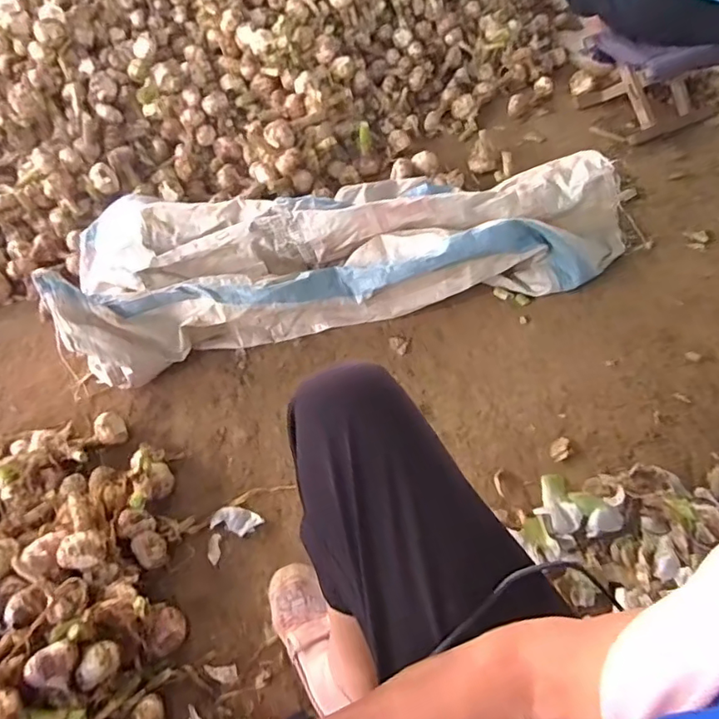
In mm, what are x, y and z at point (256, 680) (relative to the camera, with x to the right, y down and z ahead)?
(-128, 399, 684)

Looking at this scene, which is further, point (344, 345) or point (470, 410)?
point (344, 345)

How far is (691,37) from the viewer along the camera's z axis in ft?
3.987

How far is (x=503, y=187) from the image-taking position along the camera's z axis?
1.068m

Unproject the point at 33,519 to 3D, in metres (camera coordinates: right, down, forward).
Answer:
(-0.466, 0.229, 0.784)

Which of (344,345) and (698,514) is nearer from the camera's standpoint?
(698,514)

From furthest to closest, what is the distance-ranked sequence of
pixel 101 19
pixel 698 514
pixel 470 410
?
pixel 101 19
pixel 470 410
pixel 698 514

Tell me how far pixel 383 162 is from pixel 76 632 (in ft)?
3.581

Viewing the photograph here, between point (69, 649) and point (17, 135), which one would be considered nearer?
point (69, 649)

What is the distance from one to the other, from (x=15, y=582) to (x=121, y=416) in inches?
11.42

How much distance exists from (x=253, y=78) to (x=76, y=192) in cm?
47.7

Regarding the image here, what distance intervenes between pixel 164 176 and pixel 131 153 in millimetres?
86

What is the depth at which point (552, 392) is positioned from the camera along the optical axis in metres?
0.895

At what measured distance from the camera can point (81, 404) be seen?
0.956 m

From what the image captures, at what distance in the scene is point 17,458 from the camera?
796 millimetres

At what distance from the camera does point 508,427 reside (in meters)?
0.869

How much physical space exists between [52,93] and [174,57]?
0.289 meters

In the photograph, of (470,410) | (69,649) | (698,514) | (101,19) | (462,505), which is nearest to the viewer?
(462,505)

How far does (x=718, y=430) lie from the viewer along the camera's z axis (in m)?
0.833

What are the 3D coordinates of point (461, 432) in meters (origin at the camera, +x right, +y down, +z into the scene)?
(0.161, 0.115, 0.869)

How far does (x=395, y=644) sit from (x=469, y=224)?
2.549 feet

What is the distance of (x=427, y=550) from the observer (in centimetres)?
42.1

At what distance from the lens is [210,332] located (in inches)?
38.61
